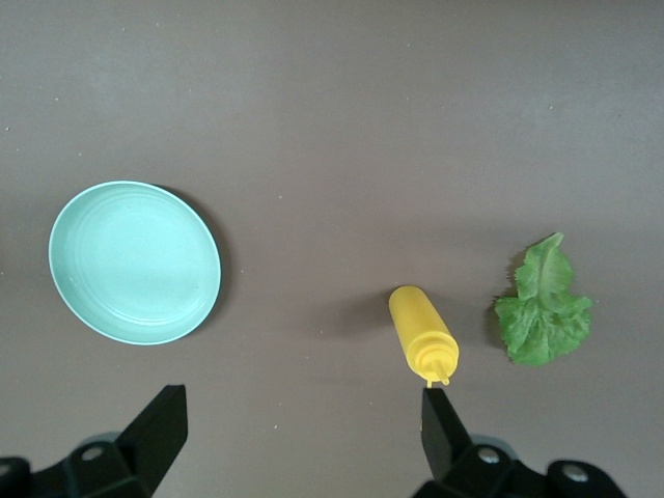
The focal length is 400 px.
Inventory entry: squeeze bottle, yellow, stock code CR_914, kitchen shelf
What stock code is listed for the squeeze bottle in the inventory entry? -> CR_914
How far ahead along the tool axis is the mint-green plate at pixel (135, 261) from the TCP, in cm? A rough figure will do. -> 32 centimetres.
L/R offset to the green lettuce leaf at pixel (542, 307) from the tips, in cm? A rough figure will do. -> Right: 27 centimetres.
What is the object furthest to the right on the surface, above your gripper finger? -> A lettuce leaf
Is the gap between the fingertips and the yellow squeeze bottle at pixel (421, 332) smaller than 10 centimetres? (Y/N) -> N.
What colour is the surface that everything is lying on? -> Greyish brown
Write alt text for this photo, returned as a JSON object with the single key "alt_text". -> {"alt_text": "A plate, a squeeze bottle and a lettuce leaf on a plain surface, with two black gripper fingers at the bottom edge."}
